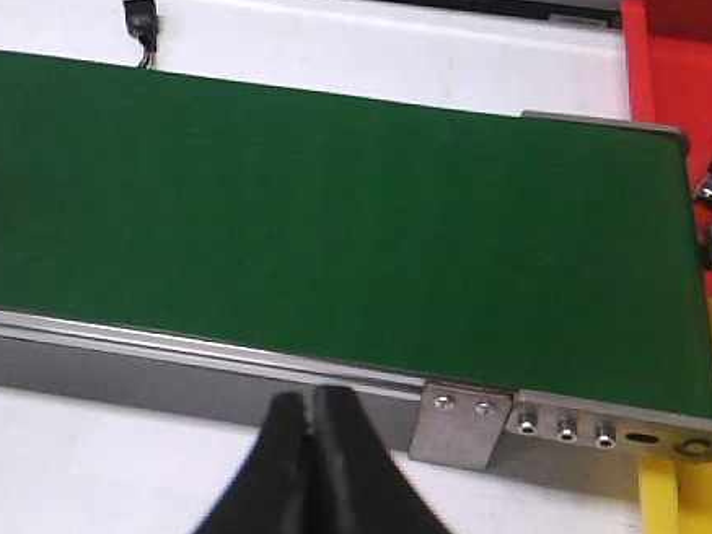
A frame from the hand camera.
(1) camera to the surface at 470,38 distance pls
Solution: around 20.8 inches
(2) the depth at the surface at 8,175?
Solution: around 13.8 inches
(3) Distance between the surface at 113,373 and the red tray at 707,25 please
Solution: around 16.7 inches
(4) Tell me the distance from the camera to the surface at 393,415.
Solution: around 13.0 inches
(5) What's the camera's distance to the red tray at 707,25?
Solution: around 20.5 inches
